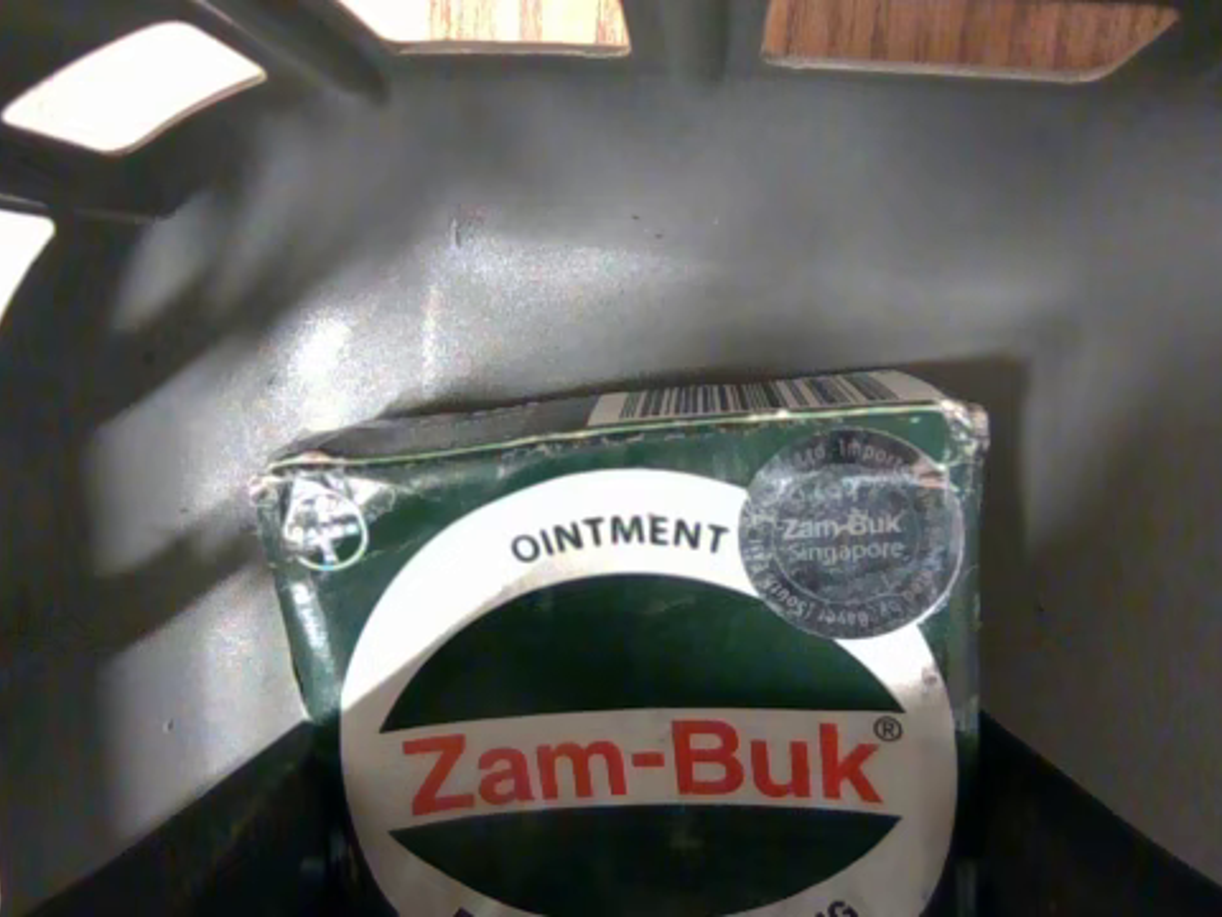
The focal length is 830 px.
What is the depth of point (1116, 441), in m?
0.090
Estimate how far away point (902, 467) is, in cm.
6.6
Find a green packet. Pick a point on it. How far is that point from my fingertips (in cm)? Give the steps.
Where the fingertips would meet: pixel (622, 753), depth ≈ 9.5 cm
Green packet: pixel (627, 589), depth ≈ 7.0 cm
Ahead = object depth - fingertip depth = 7.0 - 9.5 = -2.5 cm
Right of the fingertips ≈ 0.1 cm
Down from the fingertips ≈ -2.3 cm
Total distance = sqrt(ahead^2 + right^2 + down^2) = sqrt((-2.5)^2 + 0.1^2 + (-2.3)^2) = 3.4 cm
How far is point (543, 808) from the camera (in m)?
0.075
